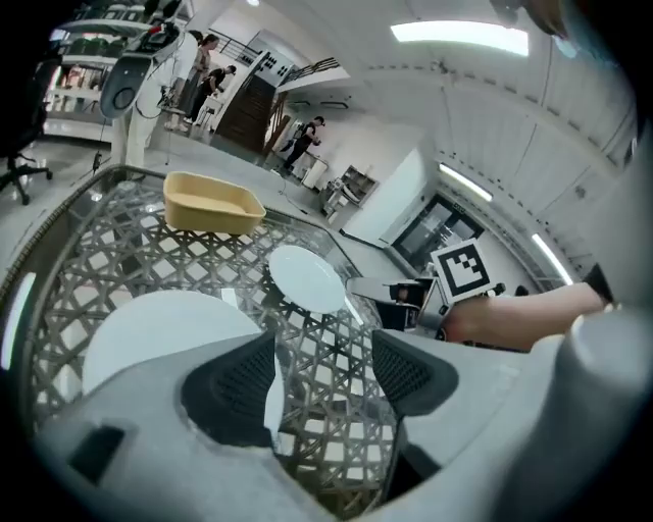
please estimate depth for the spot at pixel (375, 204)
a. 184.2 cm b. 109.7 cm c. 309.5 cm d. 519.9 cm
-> c
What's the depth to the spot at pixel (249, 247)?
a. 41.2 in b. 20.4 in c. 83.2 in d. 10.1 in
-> d
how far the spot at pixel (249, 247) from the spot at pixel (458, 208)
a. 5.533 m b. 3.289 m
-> a
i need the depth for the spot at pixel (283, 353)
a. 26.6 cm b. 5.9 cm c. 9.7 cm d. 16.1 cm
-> d
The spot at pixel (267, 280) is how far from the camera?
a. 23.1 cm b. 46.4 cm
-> a
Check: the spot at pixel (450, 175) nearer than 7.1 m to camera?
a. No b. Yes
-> b
